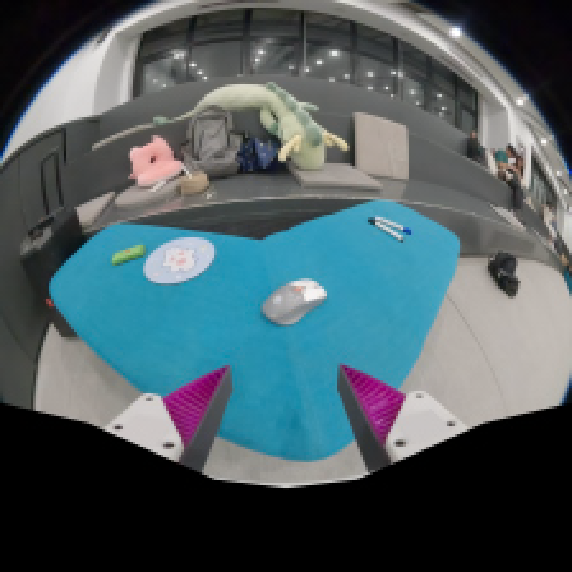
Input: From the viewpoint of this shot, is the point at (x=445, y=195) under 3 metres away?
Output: Yes.
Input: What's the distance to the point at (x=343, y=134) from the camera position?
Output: Approx. 1.204 metres.
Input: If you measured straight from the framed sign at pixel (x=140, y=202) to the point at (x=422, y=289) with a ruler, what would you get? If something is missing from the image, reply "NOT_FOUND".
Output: NOT_FOUND
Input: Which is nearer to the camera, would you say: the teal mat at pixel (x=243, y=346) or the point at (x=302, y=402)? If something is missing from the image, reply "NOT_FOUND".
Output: The point at (x=302, y=402).
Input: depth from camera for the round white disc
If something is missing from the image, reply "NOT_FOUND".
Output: Approx. 0.523 metres.
